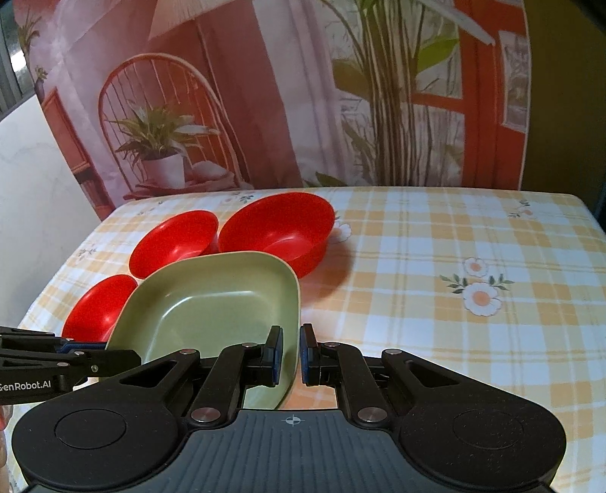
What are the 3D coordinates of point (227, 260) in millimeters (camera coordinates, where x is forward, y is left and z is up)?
(212, 47, 3)

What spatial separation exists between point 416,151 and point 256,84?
0.920 ft

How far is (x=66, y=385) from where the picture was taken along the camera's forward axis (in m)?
0.113

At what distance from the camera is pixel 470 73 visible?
26.1 centimetres

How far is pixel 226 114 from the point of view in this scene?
46.0 cm

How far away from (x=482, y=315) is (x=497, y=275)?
53mm

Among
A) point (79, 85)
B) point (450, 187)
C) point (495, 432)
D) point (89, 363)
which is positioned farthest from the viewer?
point (79, 85)

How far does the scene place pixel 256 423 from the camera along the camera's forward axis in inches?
2.17

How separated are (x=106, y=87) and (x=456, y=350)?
0.800m

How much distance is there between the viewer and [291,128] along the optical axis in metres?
0.446

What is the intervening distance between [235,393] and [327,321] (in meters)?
0.183

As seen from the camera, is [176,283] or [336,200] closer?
[176,283]

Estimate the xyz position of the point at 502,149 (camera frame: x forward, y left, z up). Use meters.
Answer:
(0.310, -0.322, 0.174)

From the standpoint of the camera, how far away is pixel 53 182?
2.647ft

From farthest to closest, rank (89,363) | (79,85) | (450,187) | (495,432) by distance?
1. (79,85)
2. (450,187)
3. (89,363)
4. (495,432)

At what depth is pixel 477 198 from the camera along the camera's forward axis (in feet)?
1.033

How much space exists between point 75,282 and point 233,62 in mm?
469

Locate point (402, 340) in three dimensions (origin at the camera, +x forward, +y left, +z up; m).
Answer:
(0.208, -0.090, -0.061)

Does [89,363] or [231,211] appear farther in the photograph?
[231,211]

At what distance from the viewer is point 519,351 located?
16.3 cm

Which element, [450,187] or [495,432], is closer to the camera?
[495,432]

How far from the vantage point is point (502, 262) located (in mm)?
229

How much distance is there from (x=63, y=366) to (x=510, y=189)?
1.851 feet
